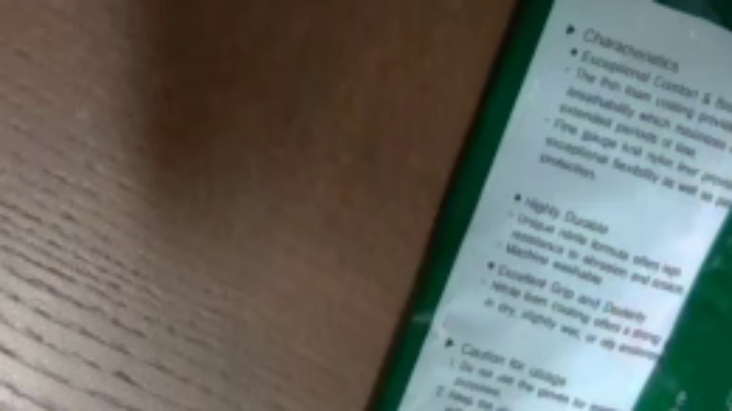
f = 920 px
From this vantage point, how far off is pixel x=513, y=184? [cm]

19.4 cm

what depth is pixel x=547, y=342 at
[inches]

7.9 in

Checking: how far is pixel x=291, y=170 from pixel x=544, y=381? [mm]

71 mm

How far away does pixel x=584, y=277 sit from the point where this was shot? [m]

0.198 m

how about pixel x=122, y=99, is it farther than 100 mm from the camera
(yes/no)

yes

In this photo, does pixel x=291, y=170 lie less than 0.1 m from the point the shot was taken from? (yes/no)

no

